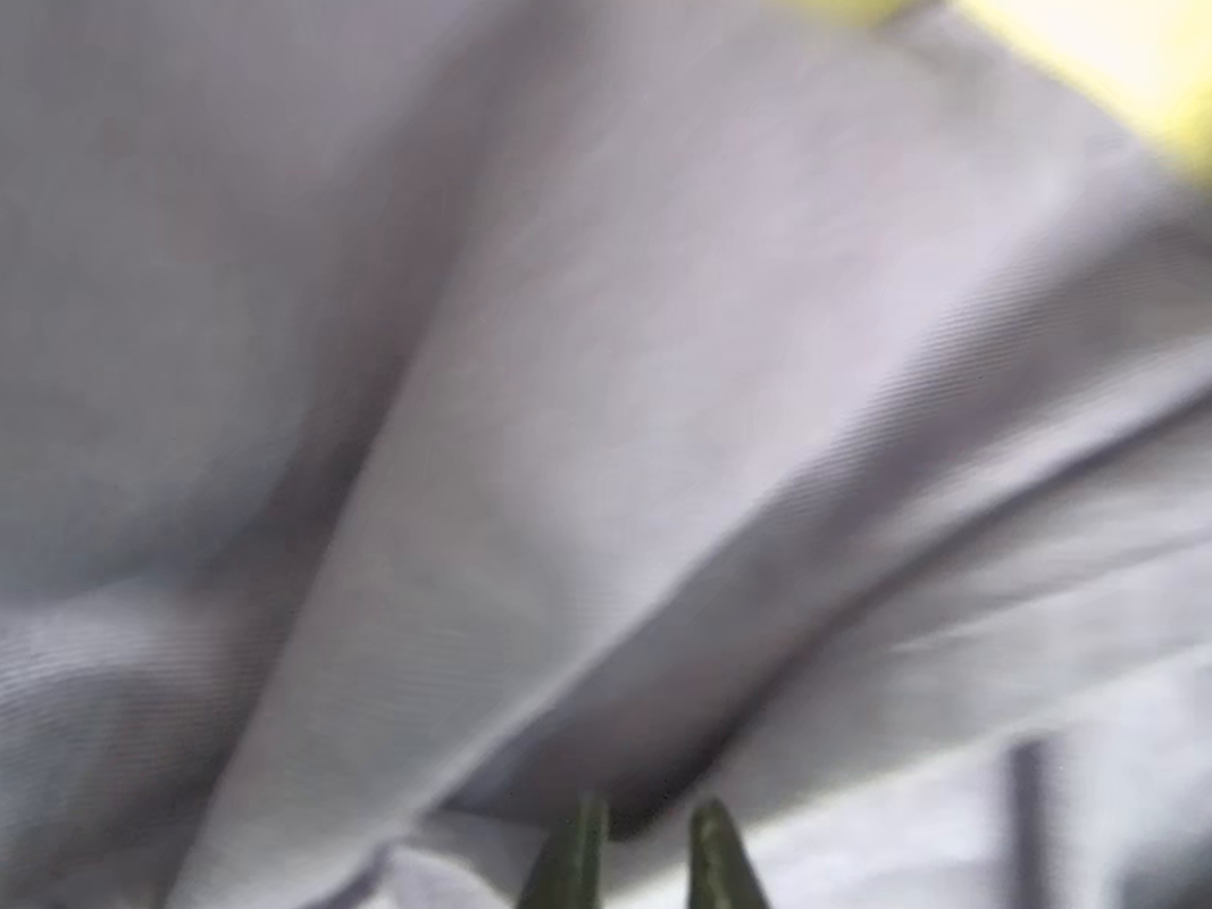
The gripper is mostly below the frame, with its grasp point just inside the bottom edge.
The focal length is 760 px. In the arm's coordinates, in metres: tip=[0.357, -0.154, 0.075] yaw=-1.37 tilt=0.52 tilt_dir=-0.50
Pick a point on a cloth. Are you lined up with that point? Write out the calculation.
Cloth: at (135, 565)
Going straight down, the gripper lands at: (546, 685)
Gap right in the image ≈ -0.064 m
Gap up in the image ≈ 0.028 m
Image right, in the arm's axes = (cos(yaw), sin(yaw)) = (cos(-1.37), sin(-1.37)) = (0.199, -0.980)
Image up, in the arm's axes = (-sin(yaw), cos(yaw)) = (0.980, 0.199)
Move = gap right · image right + gap up · image up = -0.064 · (0.199, -0.980) + 0.028 · (0.980, 0.199) = (0.015, 0.068) m
New position = tip + move = (0.357, -0.154) + (0.015, 0.068) = (0.372, -0.086) m
Length of the move = √(0.015² + 0.068²) = 0.070 m
Lined up (within 0.02 m)? 0.070 ≥ 0.02, so no
